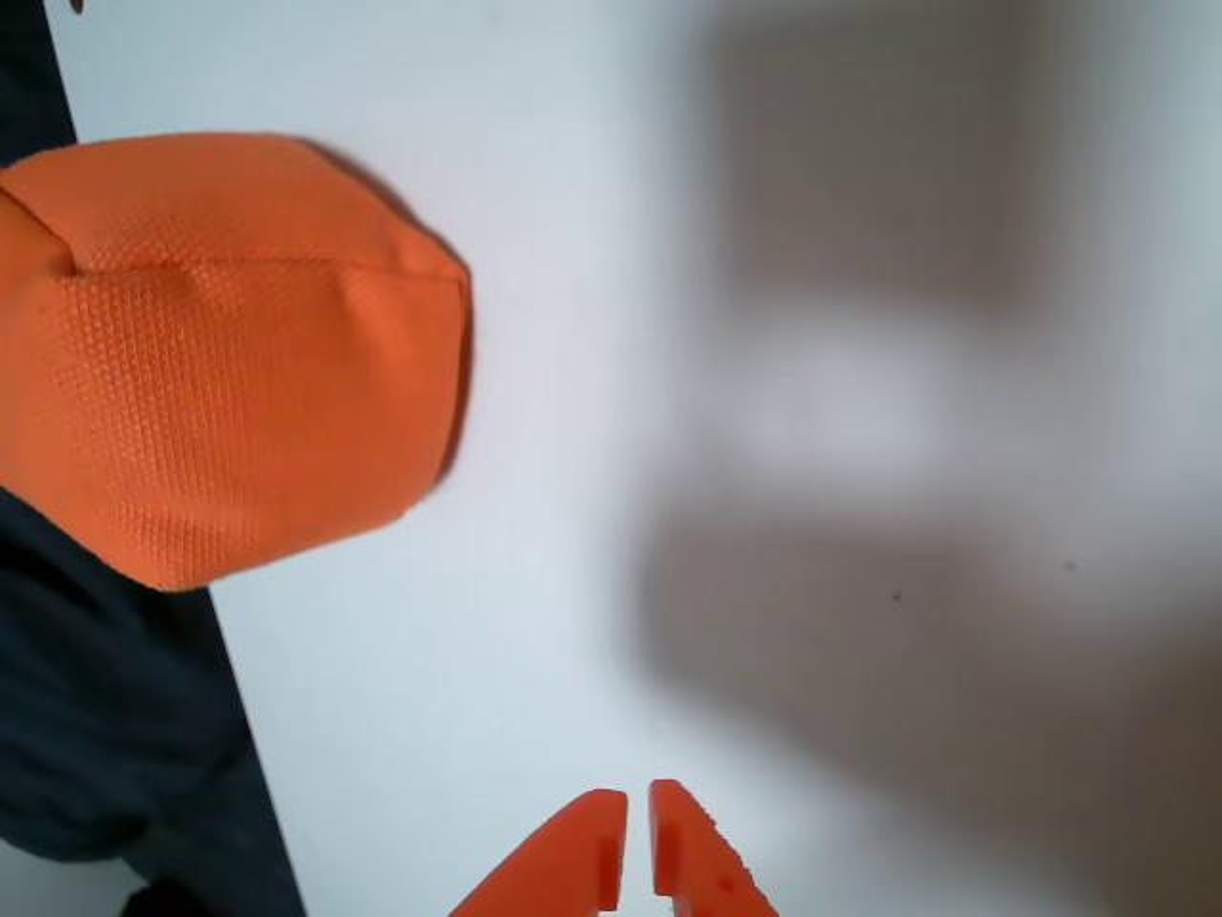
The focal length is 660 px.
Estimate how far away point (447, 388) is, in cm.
11.2
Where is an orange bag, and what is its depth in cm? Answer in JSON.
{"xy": [235, 339], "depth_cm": 8.5}
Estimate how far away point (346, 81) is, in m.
0.109
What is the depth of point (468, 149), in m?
0.102
